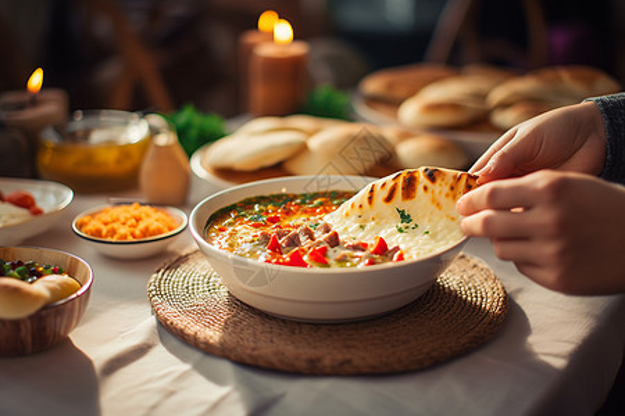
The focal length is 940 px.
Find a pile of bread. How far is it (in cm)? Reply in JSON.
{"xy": [329, 149], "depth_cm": 112.4}
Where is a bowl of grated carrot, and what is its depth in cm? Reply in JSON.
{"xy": [129, 229], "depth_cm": 97.5}
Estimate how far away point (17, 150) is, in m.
1.17
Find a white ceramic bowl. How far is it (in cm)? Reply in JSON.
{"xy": [314, 282], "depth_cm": 77.0}
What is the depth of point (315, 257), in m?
0.81
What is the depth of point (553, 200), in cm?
74.5
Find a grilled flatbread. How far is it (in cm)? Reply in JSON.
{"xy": [407, 211], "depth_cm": 87.0}
